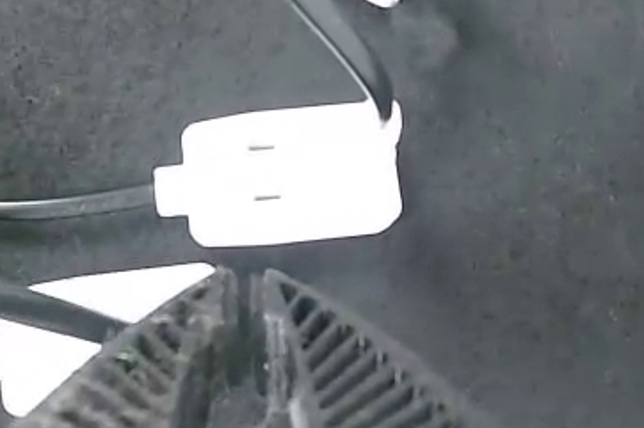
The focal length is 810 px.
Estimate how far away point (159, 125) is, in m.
0.198
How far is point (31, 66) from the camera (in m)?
0.198
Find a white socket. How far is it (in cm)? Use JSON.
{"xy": [281, 183], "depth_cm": 18.0}
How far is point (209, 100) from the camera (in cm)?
20.0
